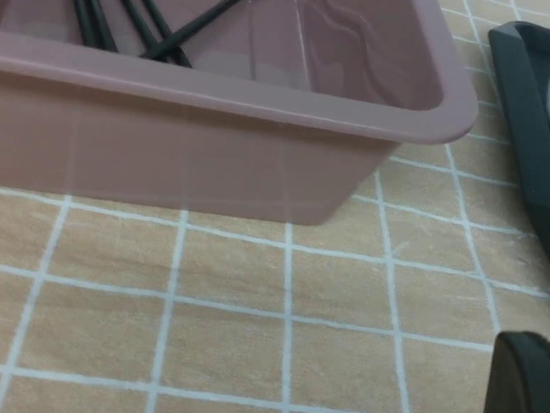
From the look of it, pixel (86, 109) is 215 mm from the camera.
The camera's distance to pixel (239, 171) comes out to 250 mm.
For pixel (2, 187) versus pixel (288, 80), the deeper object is pixel (288, 80).
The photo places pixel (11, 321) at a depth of 227 mm.
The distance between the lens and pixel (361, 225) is 308 mm.
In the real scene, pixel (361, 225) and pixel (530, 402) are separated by 217 mm, point to point.
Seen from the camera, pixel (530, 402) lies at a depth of 91 mm.
